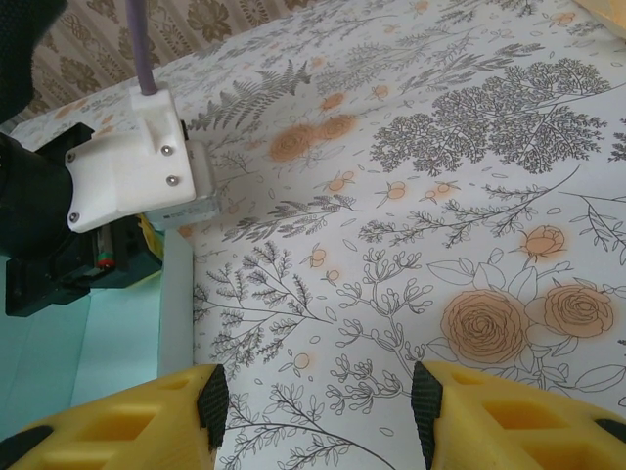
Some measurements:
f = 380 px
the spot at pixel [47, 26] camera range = 6 inches
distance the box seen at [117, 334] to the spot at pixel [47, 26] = 8 inches
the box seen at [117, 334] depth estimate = 11 inches
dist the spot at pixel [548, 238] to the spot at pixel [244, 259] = 8 inches
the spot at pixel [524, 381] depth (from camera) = 7 inches
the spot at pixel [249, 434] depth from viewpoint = 8 inches
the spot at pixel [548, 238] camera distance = 8 inches
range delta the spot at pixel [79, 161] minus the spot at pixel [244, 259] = -3 inches
